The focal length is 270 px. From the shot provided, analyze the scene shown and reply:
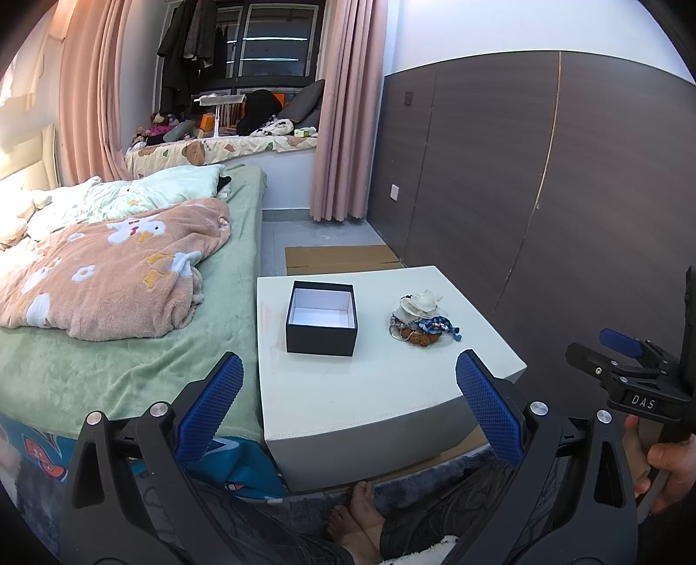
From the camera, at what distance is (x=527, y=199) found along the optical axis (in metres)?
0.711

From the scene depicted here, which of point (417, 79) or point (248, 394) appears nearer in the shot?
point (248, 394)

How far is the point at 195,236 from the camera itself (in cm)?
62.0

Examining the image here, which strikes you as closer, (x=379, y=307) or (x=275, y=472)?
(x=275, y=472)

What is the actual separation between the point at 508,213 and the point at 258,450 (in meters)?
0.976

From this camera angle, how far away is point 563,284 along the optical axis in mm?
601

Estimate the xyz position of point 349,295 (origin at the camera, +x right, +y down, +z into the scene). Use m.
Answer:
(0.003, 0.031, 0.487)

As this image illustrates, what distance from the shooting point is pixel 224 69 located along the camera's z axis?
1.887 meters

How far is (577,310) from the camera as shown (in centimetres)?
54.9

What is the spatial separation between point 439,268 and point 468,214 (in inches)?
12.71

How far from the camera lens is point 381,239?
190.3 cm

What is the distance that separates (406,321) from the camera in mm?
463

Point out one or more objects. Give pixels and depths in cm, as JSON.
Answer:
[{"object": "white desk", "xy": [382, 391], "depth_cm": 35.9}]

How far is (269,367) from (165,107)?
2.409 m

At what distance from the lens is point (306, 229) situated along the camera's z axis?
1930 mm

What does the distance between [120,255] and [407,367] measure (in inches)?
25.23

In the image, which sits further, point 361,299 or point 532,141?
point 532,141

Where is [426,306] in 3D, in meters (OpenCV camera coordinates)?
(0.141, 0.051, 0.468)
